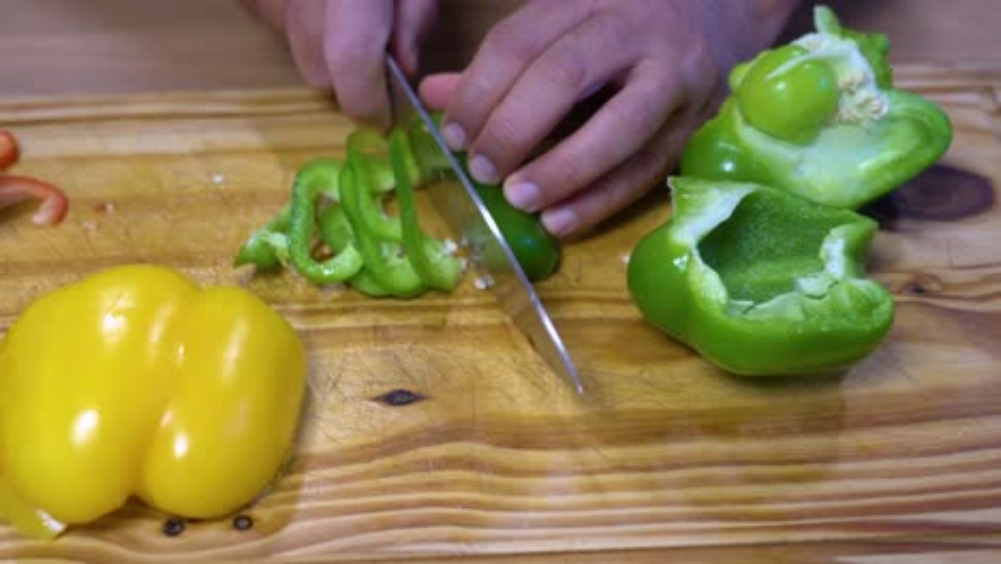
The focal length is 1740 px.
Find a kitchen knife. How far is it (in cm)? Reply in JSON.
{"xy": [482, 231], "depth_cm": 60.6}
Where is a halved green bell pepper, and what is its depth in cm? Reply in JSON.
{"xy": [760, 280], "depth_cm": 59.5}
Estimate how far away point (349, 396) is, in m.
0.579
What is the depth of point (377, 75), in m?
0.635
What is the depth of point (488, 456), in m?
0.563
